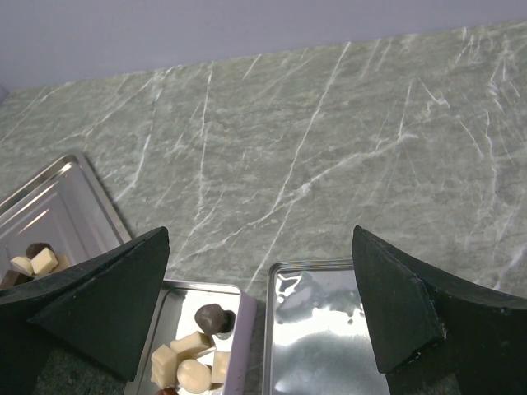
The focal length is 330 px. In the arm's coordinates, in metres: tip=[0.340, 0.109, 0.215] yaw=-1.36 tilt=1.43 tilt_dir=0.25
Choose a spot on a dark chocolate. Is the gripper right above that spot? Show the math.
Dark chocolate: pixel (215, 321)
Spot straight below the gripper: (327, 320)
Error right in the image ≈ -0.108 m
Error up in the image ≈ 0.000 m
Image right, in the arm's axes = (cos(yaw), sin(yaw)) = (cos(-1.36), sin(-1.36)) = (0.209, -0.978)
Image up, in the arm's axes = (-sin(yaw), cos(yaw)) = (0.978, 0.209)
Move = error right × image right + error up × image up = -0.108 × (0.209, -0.978) + 0.000 × (0.978, 0.209) = (-0.023, 0.106) m
New position = tip + move = (0.340, 0.109) + (-0.023, 0.106) = (0.317, 0.215) m
Length of the move = √((-0.023)² + 0.106²) = 0.108 m
Lined up (within 0.02 m)? 0.108 ≥ 0.02, so no
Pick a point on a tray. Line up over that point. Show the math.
Tray: pixel (317, 351)
Spot straight below the gripper: (327, 320)
Error right in the image ≈ -0.012 m
Error up in the image ≈ -0.028 m
Image right, in the arm's axes = (cos(yaw), sin(yaw)) = (cos(-1.36), sin(-1.36)) = (0.209, -0.978)
Image up, in the arm's axes = (-sin(yaw), cos(yaw)) = (0.978, 0.209)
Move = error right × image right + error up × image up = -0.012 × (0.209, -0.978) + (-0.028) × (0.978, 0.209) = (-0.030, 0.006) m
New position = tip + move = (0.340, 0.109) + (-0.030, 0.006) = (0.310, 0.115) m
Length of the move = √((-0.030)² + 0.006²) = 0.031 m
Lined up before the move (within 0.02 m)? 0.031 ≥ 0.02, so no
